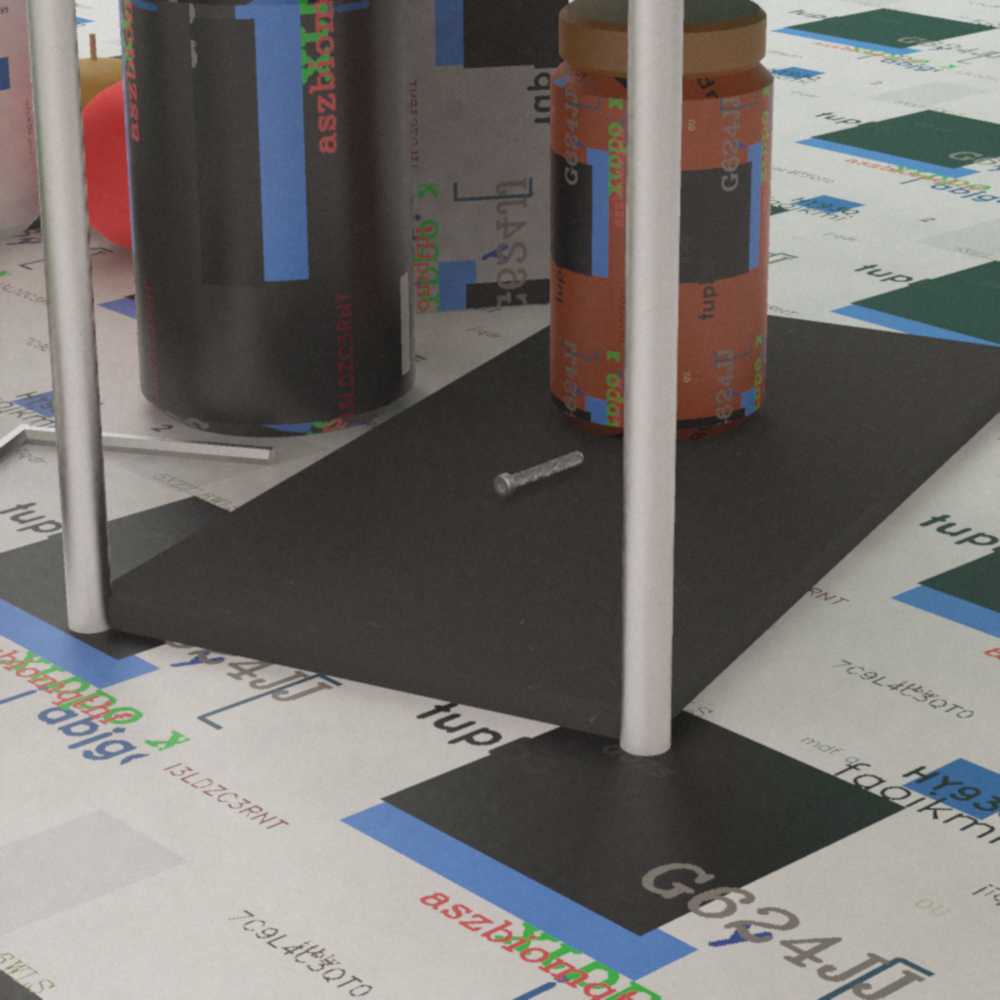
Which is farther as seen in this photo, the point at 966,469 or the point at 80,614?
the point at 966,469

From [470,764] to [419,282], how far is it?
1.147ft

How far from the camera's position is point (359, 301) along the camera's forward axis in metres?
0.795

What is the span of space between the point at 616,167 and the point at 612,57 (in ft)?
0.099

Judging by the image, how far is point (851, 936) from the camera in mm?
526

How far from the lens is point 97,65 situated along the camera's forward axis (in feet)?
3.427

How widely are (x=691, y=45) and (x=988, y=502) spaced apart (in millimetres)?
152

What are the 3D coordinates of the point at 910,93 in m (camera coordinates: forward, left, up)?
(1.256, -0.192, 0.191)

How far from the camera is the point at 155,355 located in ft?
2.651

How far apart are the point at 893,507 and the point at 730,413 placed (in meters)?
0.058

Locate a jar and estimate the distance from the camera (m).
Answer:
(708, 216), 0.747 m

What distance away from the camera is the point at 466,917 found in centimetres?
53.4

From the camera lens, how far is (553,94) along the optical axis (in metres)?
0.758

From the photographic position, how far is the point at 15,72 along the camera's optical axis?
1.000 metres

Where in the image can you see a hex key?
[145, 446]

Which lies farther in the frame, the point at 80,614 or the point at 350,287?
the point at 350,287

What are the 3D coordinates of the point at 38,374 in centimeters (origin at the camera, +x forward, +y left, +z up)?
(86.4, 14.9, 4.1)

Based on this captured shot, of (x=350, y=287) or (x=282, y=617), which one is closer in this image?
(x=282, y=617)

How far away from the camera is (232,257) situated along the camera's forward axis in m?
0.780
